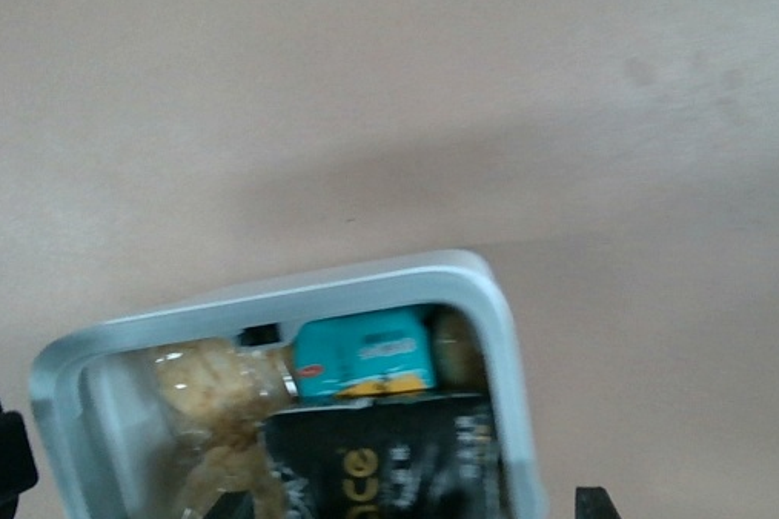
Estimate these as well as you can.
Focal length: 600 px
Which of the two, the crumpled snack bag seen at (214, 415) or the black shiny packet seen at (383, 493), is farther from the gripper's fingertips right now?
The crumpled snack bag
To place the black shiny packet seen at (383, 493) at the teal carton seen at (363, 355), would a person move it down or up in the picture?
Up
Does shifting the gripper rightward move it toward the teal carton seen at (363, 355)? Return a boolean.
False
